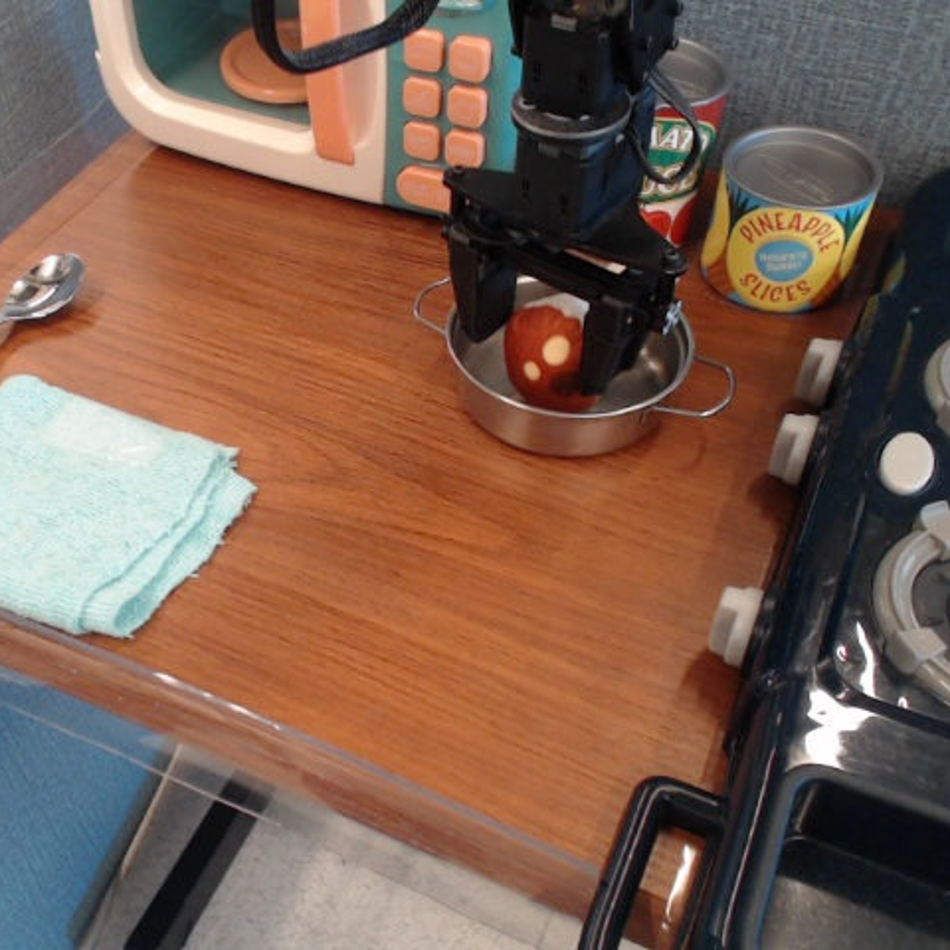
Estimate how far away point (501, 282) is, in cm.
48.4
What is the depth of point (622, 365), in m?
0.473
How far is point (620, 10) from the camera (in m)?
0.379
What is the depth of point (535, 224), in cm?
43.5
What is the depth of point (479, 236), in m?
0.462
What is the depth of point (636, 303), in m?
0.429
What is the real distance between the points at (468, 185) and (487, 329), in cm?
6.4
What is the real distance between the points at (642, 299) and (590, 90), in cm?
8.0
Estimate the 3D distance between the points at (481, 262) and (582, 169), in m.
0.067
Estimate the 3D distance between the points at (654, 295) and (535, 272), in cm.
4.8
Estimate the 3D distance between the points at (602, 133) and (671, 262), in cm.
5.3
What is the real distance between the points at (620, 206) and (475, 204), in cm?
5.6
